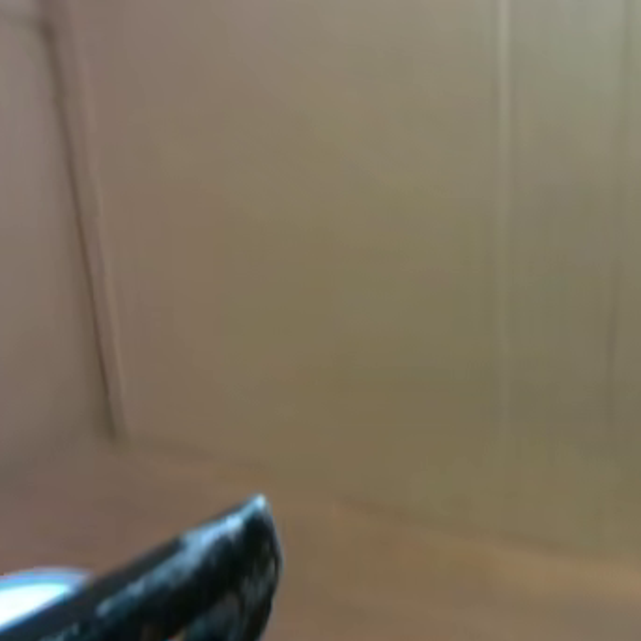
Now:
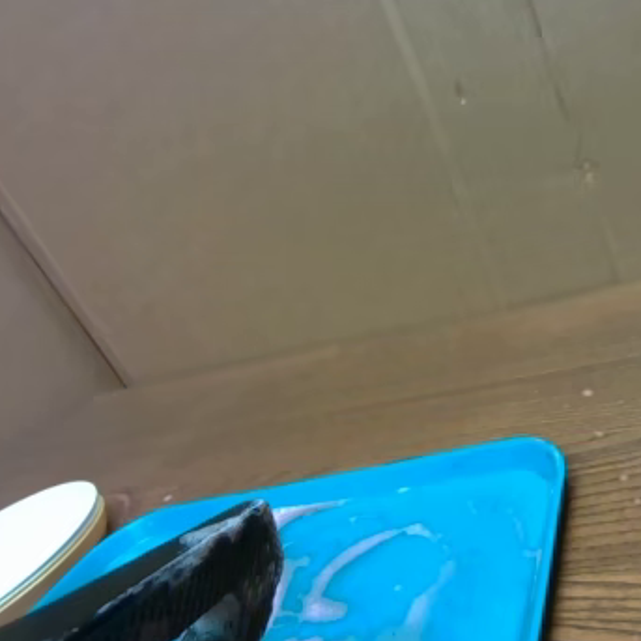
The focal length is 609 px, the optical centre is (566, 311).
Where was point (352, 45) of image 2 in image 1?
[458, 294]
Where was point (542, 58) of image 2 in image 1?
[603, 370]
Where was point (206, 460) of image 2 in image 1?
hidden
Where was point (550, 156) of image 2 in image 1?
[581, 437]
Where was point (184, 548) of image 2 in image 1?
on the gripper
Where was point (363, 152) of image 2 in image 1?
[431, 368]
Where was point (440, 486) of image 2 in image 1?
out of view
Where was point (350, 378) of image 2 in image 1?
[345, 553]
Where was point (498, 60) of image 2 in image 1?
[568, 356]
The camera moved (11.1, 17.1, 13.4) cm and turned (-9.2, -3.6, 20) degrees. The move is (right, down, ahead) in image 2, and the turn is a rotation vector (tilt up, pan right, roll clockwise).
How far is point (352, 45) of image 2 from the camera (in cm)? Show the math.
Match in image 1: (458, 294)
Lens distortion: small
With the camera's turn undone = (458, 294) rotated by (9.2, 3.6, -20) degrees = (479, 229)
Disparity in y = 229 - 45 = 184 px
Pixels from centre = 229 - 311 = -82 px
Depth = (focal length * move down - pixels from centre * move ahead) / disparity = (609 * 17.1 - (-82) * 13.4) / 184 = (10413.9 - (-1098.8)) / 184 = 11512.7 / 184 = 62.6 cm
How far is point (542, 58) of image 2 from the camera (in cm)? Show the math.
Match in image 1: (603, 370)
Lens distortion: small
With the camera's turn undone = (603, 370) rotated by (9.2, 3.6, -20) degrees = (642, 251)
Disparity in y = 251 - 58 = 193 px
Pixels from centre = 251 - 311 = -60 px
Depth = (focal length * move down - pixels from centre * move ahead) / disparity = (609 * 17.1 - (-60) * 13.4) / 193 = (10413.9 - (-804)) / 193 = 11217.9 / 193 = 58.1 cm
